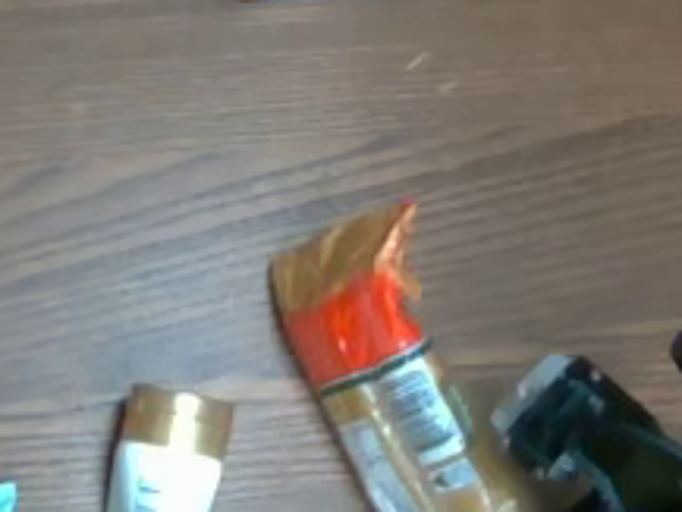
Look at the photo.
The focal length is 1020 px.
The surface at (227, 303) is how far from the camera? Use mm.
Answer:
521 mm
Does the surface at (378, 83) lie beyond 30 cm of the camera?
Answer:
yes
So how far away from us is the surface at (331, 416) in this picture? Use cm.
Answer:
50.6 cm
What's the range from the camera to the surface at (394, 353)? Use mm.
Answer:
497 mm
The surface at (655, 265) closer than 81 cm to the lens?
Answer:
yes
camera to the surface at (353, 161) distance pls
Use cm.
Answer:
56.2 cm
